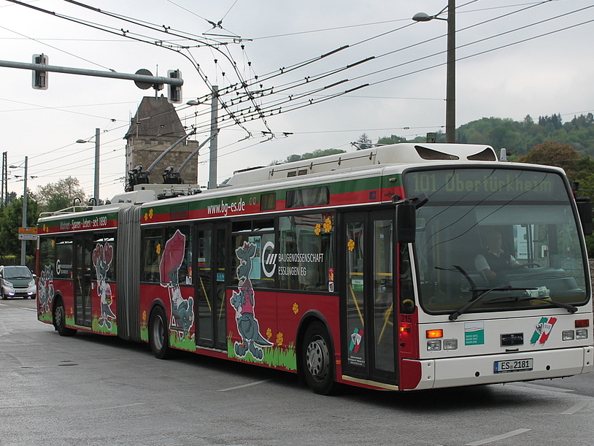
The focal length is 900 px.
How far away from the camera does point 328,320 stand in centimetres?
1100

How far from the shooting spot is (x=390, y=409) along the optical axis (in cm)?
1001

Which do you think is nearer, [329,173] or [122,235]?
[329,173]

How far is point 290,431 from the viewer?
8.77 m

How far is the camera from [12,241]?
251ft

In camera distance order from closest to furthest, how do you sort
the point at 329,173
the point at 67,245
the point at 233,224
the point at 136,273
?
the point at 329,173 → the point at 233,224 → the point at 136,273 → the point at 67,245

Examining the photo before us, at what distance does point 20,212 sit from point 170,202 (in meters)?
63.5

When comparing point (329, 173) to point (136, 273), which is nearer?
point (329, 173)

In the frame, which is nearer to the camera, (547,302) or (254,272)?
(547,302)

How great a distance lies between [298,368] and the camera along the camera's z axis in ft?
38.9

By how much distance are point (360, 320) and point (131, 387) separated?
149 inches

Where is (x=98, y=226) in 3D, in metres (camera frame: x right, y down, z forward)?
(-4.36, 0.08, 19.96)

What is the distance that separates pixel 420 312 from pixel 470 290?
628mm

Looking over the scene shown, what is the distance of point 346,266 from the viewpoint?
35.2 feet

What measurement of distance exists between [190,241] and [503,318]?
6.98 meters

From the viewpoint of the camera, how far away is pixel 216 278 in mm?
14276

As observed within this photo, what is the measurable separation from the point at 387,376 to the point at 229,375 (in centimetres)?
446

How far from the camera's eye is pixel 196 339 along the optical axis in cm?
1501

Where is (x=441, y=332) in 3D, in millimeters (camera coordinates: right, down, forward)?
(1514, 1150, 9468)

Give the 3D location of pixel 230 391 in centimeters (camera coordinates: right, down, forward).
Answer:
(-87, 221, 1193)

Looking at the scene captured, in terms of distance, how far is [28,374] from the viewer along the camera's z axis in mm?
14234

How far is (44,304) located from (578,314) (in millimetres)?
16631

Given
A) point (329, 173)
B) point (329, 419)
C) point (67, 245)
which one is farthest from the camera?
point (67, 245)
